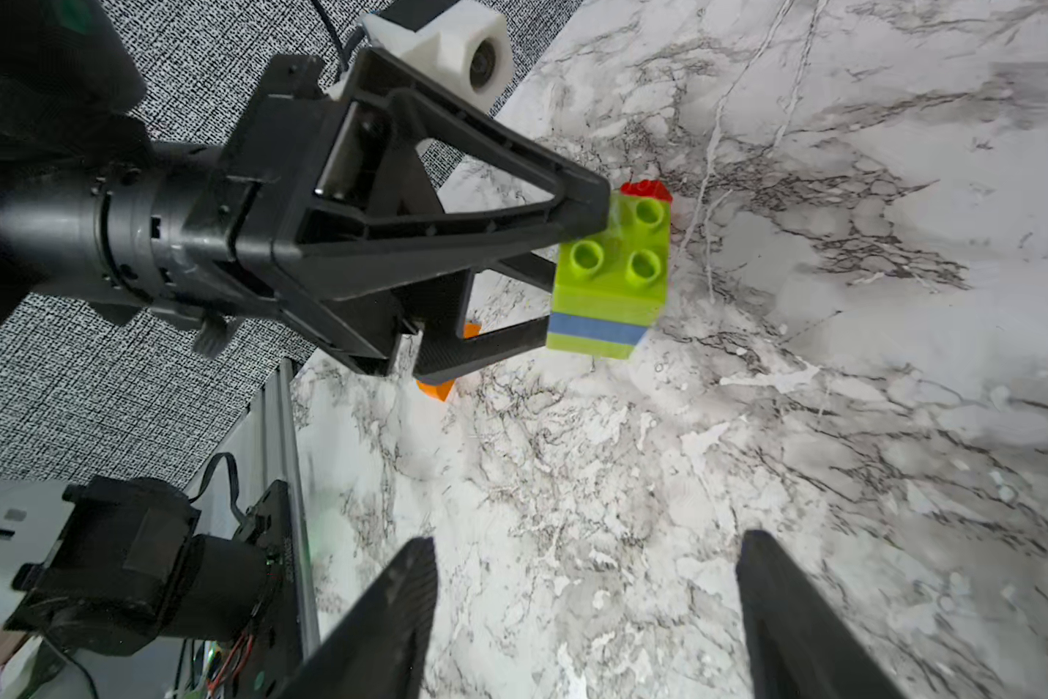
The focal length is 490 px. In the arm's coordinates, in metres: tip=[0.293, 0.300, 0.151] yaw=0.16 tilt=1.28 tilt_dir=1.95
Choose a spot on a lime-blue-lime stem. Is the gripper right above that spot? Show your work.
Lime-blue-lime stem: at (609, 277)
Spot straight below the gripper: (808, 666)
Error right in the image ≈ 0.006 m (as if seen from straight overhead; perspective puts the point's pixel left of the landing spot)
Error up in the image ≈ 0.072 m
Image right, in the arm's axes = (cos(yaw), sin(yaw)) = (cos(0.16), sin(0.16)) = (0.987, 0.159)
Image up, in the arm's axes = (-sin(yaw), cos(yaw)) = (-0.159, 0.987)
Move = error right × image right + error up × image up = 0.006 × (0.987, 0.159) + 0.072 × (-0.159, 0.987) = (-0.006, 0.072) m
Goal = tip + move = (0.293, 0.300) + (-0.006, 0.072) = (0.287, 0.372) m
Distance to move = √((-0.006)² + 0.072²) = 0.072 m
Lined up (within 0.02 m)? 0.072 ≥ 0.02, so no
